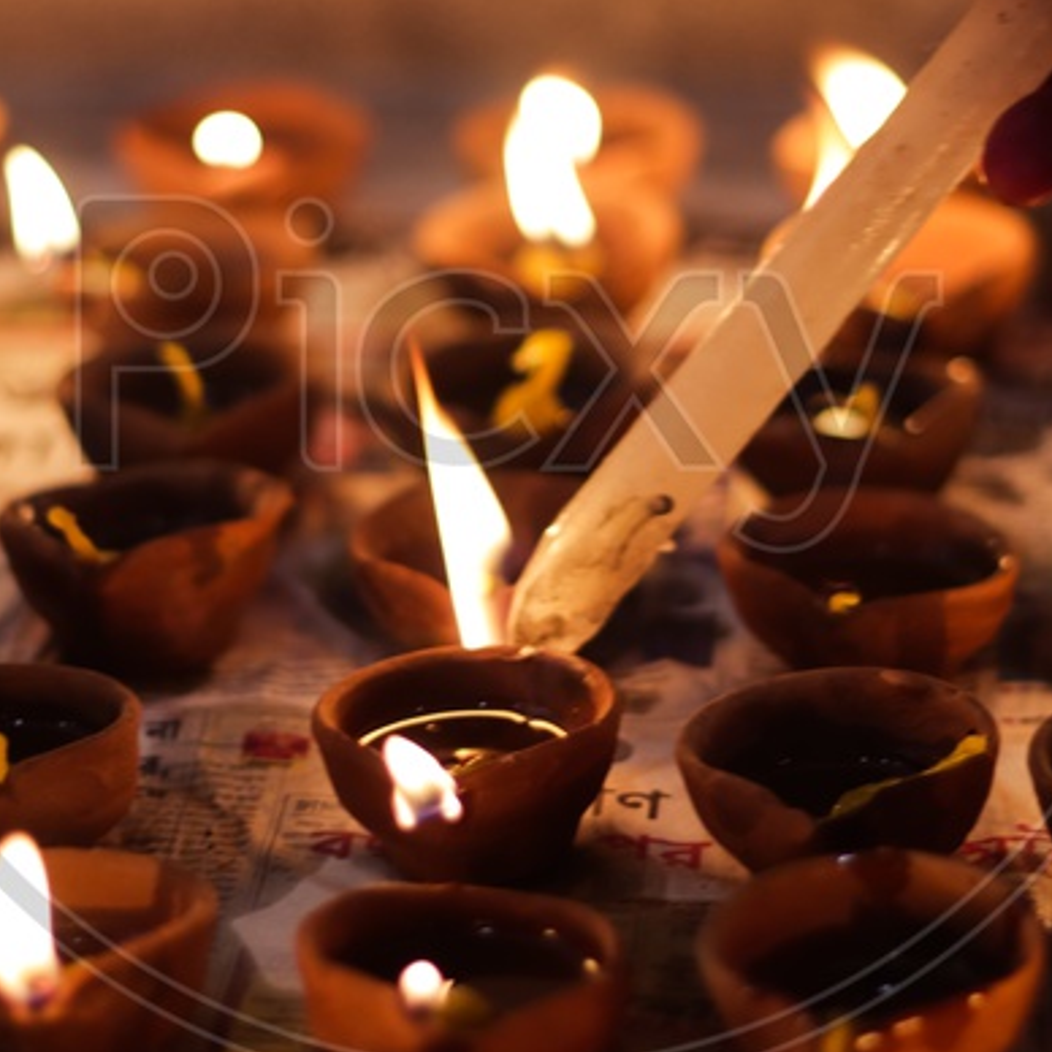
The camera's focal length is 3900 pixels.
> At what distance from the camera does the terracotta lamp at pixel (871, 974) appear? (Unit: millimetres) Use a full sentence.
In camera coordinates, the terracotta lamp at pixel (871, 974) has a depth of 665mm.
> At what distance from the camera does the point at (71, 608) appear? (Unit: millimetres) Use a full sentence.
In camera coordinates, the point at (71, 608) has a depth of 779mm.
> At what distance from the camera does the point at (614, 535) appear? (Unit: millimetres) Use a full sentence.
In camera coordinates, the point at (614, 535) has a depth of 727mm.
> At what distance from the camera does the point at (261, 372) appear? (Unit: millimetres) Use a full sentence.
In camera coordinates, the point at (261, 372) has a depth of 880mm.
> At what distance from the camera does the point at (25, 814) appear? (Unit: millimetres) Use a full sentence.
In camera coordinates, the point at (25, 814) has a depth of 707mm.
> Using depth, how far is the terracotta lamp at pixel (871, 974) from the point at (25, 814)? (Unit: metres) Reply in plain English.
Straight-line distance, the terracotta lamp at pixel (871, 974) to the point at (25, 814): 0.157m.
